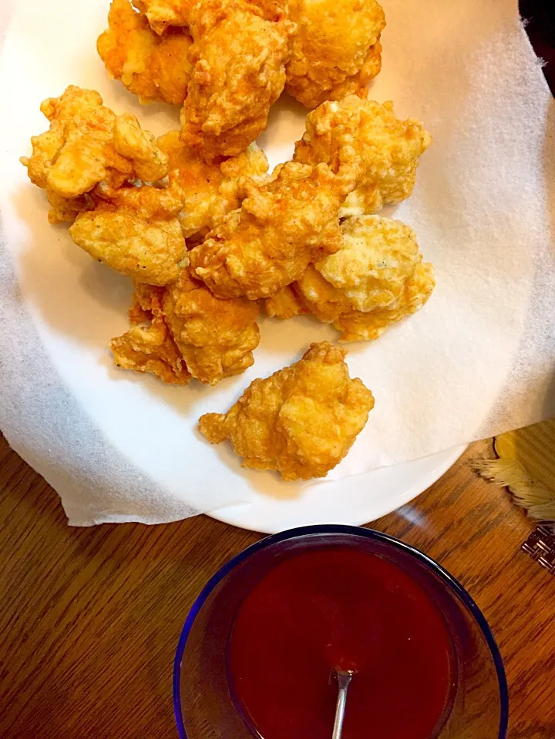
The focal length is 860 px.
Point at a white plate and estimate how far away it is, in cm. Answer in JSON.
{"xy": [341, 497], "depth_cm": 39.1}
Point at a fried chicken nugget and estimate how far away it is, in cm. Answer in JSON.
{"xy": [296, 416], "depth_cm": 37.0}
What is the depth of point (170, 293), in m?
0.377
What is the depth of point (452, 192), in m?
0.396
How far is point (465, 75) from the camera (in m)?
0.387
